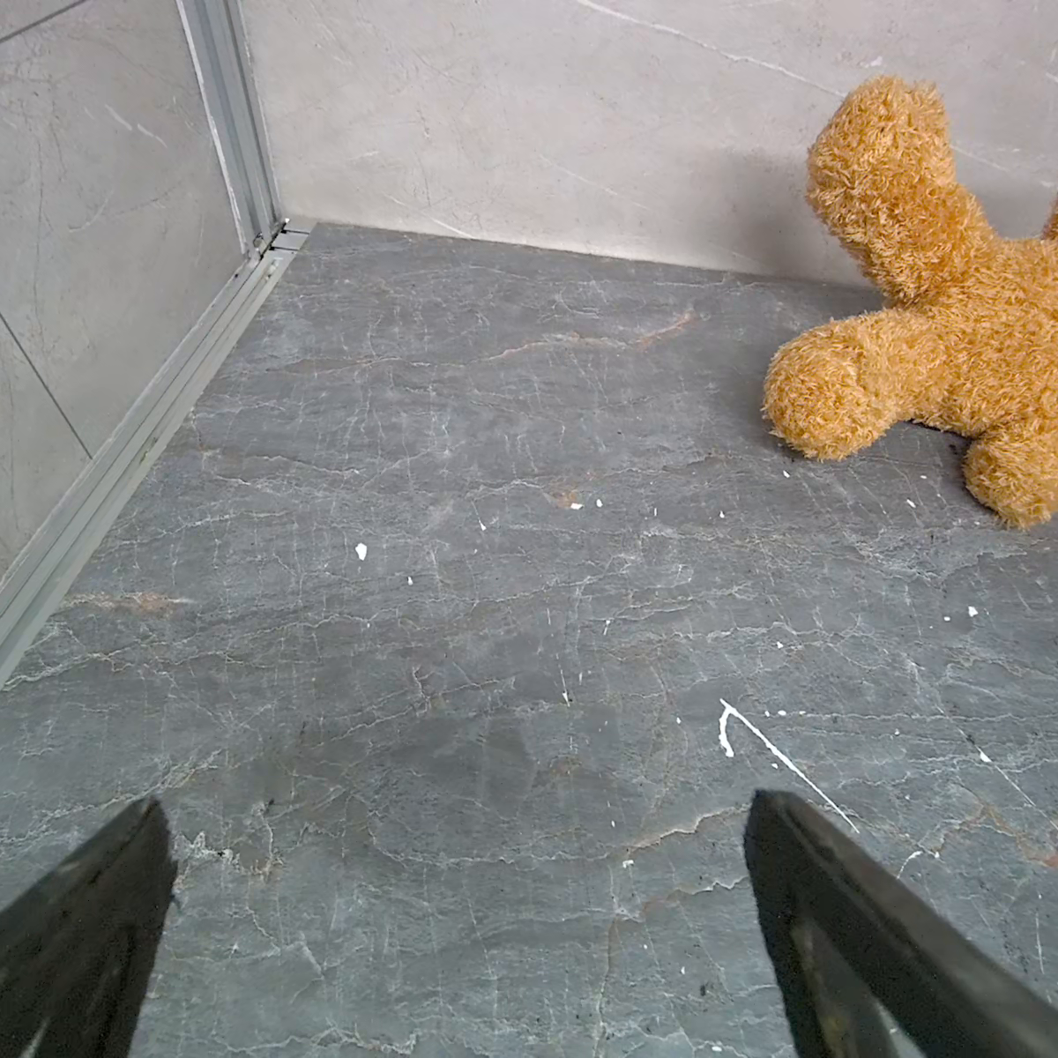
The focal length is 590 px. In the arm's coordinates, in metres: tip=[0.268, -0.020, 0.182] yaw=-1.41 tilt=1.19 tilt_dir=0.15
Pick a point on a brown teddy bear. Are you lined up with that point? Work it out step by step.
Brown teddy bear: at (991, 354)
Going straight down, the gripper lands at: (459, 963)
Gap right in the image: about 0.310 m
Gap up in the image: about 0.261 m
Image right, in the arm's axes = (cos(yaw), sin(yaw)) = (cos(-1.41), sin(-1.41)) = (0.160, -0.987)
Image up, in the arm's axes = (-sin(yaw), cos(yaw)) = (0.987, 0.160)
Move = gap right * image right + gap up * image up = 0.310 * (0.160, -0.987) + 0.261 * (0.987, 0.160) = (0.307, -0.264) m
Goal = tip + move = (0.268, -0.020) + (0.307, -0.264) = (0.575, -0.284) m
Length of the move = sqrt(0.307^2 + (-0.264)^2) = 0.405 m
Lined up (within 0.02 m)? 0.405 >= 0.02, so no
